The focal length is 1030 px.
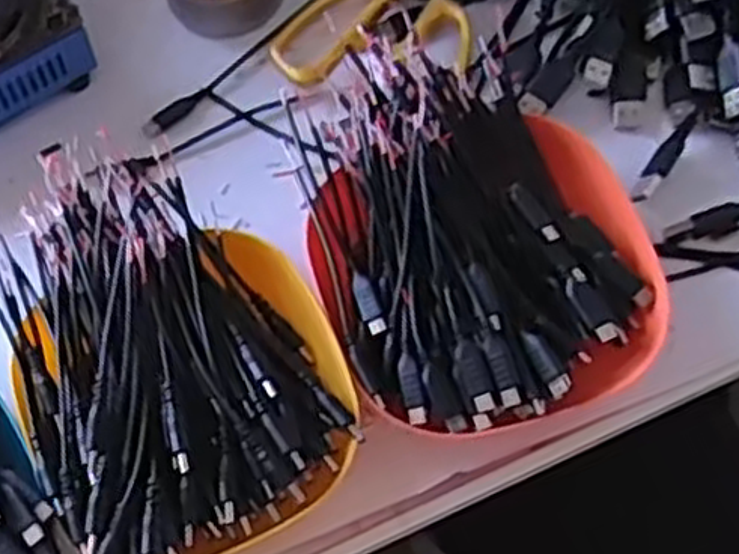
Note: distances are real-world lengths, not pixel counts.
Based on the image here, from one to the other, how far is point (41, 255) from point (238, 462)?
0.13 m

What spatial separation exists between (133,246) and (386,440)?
137mm

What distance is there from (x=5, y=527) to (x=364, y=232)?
0.20 meters

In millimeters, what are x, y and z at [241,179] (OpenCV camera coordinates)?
(-63, -47, 502)

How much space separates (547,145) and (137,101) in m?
0.20

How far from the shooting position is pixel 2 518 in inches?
15.15

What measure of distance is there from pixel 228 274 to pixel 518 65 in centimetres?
17.8

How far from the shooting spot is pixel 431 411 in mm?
424

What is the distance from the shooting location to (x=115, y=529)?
0.38 m

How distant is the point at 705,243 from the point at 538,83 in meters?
0.10

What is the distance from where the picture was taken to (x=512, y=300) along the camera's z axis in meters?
0.43

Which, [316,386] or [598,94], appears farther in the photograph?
[598,94]

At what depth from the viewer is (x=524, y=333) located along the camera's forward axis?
1.412ft

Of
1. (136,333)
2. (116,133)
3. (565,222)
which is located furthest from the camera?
(116,133)

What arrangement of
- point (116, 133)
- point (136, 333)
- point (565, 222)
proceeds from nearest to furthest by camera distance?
point (136, 333) < point (565, 222) < point (116, 133)

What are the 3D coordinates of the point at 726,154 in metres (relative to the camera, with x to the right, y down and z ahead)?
(0.160, -0.054, 0.503)

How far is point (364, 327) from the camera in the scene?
0.44 metres

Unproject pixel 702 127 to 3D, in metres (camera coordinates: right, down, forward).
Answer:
(0.151, -0.067, 0.508)

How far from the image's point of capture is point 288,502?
408mm

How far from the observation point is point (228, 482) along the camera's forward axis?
0.40m

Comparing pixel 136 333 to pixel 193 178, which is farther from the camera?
pixel 193 178

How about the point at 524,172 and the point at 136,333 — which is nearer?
the point at 136,333

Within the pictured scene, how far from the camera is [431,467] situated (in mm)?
437
